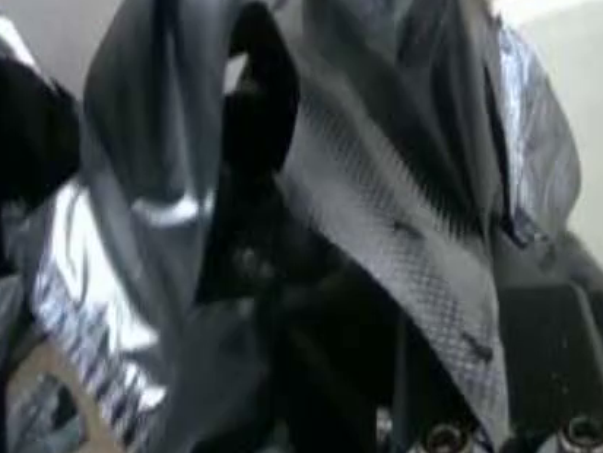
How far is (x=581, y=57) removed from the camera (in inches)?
9.76

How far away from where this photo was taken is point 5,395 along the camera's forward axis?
567 millimetres

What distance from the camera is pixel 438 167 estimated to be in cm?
13.4

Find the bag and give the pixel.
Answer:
[342,50]

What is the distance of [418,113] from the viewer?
0.138 m

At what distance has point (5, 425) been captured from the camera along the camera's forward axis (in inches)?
21.73

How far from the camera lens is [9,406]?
1.851 ft
